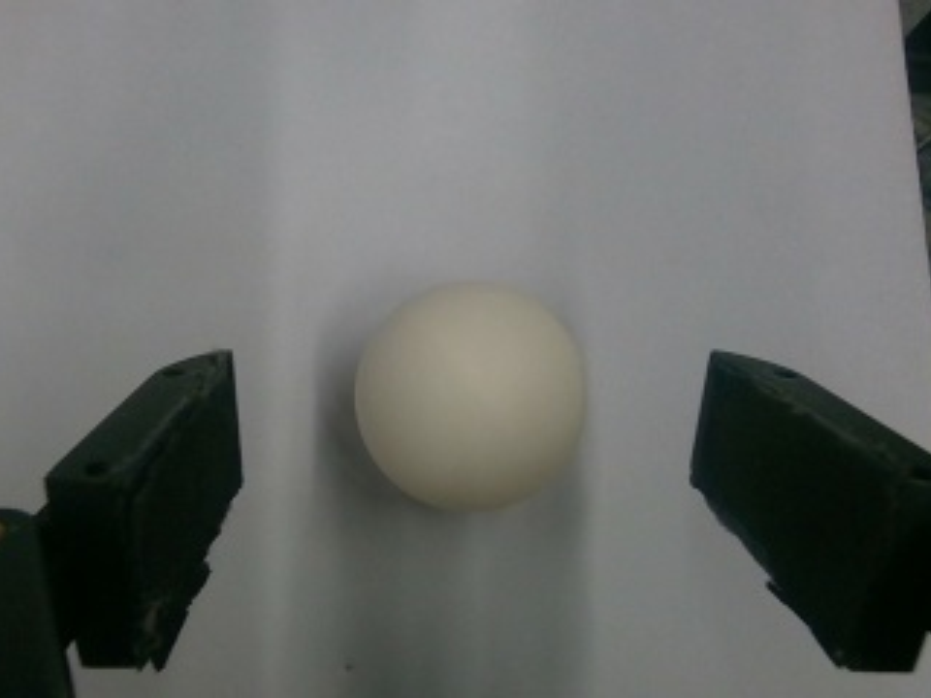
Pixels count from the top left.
the white ball physical width ... 0.037 metres
the white ball distance to camera ... 0.094 metres
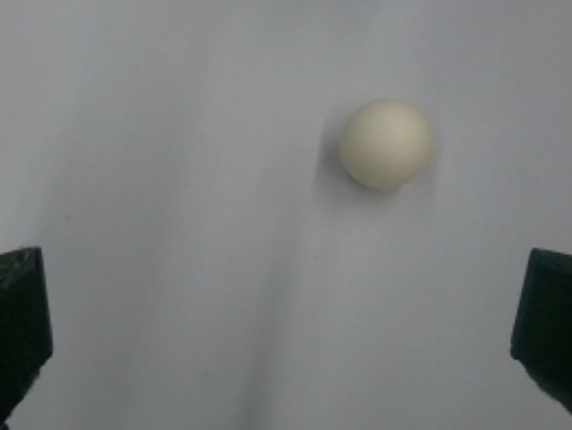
the white ball distance to camera ... 0.200 metres
